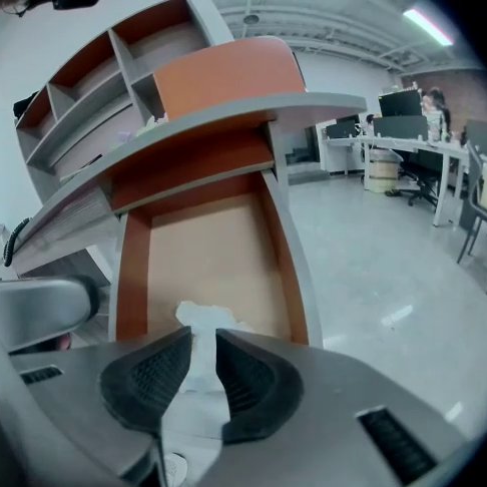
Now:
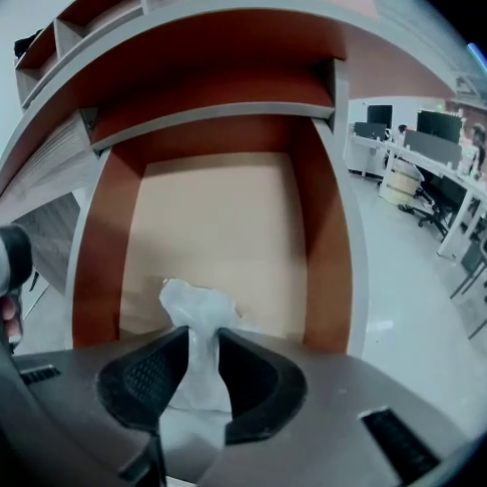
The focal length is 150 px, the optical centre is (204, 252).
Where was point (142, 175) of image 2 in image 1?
[151, 227]
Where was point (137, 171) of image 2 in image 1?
[147, 224]
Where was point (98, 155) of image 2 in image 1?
[118, 217]
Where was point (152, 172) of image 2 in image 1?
[158, 224]
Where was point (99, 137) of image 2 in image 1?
[118, 205]
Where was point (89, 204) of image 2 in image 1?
[120, 256]
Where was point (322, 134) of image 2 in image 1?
[268, 183]
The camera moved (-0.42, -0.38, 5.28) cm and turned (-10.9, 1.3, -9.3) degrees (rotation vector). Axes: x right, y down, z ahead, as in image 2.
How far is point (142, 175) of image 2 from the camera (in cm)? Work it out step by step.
Match in image 1: (151, 227)
Lens distortion: too large to triangulate
Estimated depth ~ 17.0 cm
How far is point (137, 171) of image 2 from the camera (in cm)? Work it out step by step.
Match in image 1: (147, 224)
Lens distortion: too large to triangulate
Estimated depth ~ 16.0 cm
